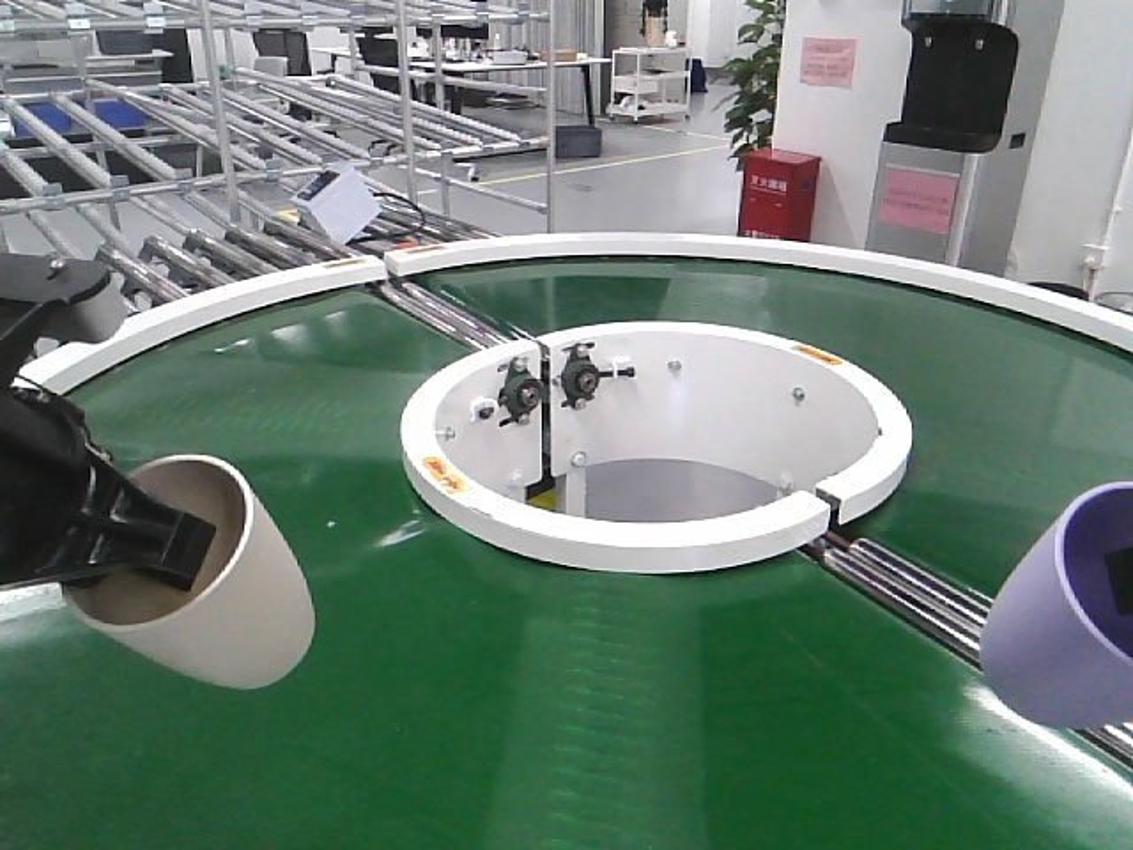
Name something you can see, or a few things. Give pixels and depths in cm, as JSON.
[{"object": "grey water dispenser", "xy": [953, 190], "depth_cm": 332.0}]
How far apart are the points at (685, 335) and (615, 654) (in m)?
0.702
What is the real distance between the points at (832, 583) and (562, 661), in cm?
29.0
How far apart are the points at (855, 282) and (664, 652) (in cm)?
119.8
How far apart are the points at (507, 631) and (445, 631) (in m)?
0.056
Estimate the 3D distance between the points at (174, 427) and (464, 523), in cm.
48.5
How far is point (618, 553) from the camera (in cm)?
84.0
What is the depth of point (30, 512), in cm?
30.6
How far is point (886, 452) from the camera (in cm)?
100.9
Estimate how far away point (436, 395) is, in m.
1.143
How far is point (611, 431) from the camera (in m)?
1.418
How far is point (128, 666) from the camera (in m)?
0.748
